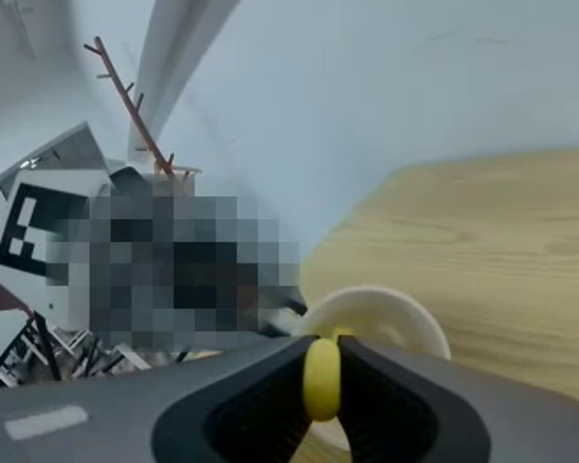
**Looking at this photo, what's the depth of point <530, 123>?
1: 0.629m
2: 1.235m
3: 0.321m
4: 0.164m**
3

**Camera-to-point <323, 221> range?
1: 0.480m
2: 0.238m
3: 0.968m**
3

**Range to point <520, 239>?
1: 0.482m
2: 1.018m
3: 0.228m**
3

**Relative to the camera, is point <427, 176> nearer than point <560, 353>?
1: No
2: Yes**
1

